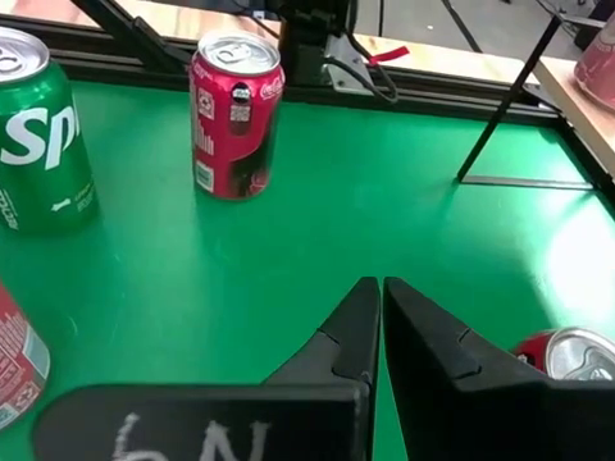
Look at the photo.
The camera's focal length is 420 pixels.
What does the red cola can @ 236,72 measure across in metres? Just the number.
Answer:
0.057
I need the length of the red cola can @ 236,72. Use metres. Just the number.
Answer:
0.125
